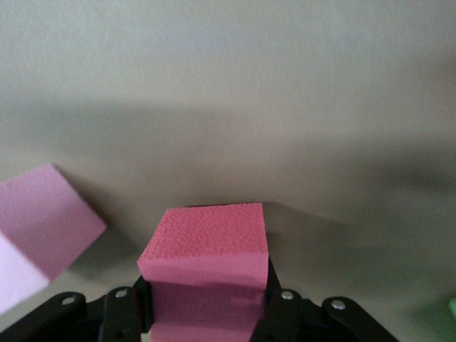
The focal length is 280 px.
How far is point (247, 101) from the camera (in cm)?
16.1
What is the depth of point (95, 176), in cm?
18.4
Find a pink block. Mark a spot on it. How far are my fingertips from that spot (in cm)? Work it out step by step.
Where the fingertips would meet: at (212, 278), depth ≈ 16.4 cm
Pink block: at (203, 261), depth ≈ 12.0 cm
Forward = object depth - fingertip depth = 12.0 - 16.4 = -4.4 cm
Right of the fingertips ≈ -0.1 cm
Down from the fingertips ≈ -2.4 cm
Distance = sqrt(forward^2 + right^2 + down^2) = sqrt((-4.4)^2 + (-0.1)^2 + (-2.4)^2) = 5.0 cm
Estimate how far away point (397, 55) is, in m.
0.147
